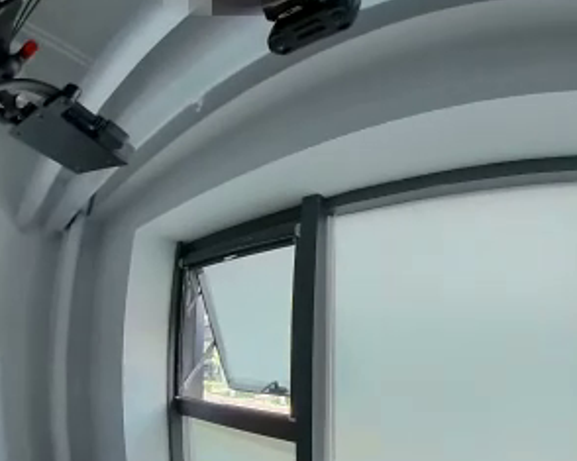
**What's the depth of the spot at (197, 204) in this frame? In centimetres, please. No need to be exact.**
125 centimetres

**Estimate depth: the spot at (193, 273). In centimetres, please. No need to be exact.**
159 centimetres

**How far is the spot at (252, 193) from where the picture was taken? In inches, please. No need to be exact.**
45 inches

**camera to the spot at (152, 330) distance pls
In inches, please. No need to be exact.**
56 inches

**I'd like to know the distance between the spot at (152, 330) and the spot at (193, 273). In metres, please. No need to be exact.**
0.36 metres

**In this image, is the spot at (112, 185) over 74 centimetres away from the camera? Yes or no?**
yes

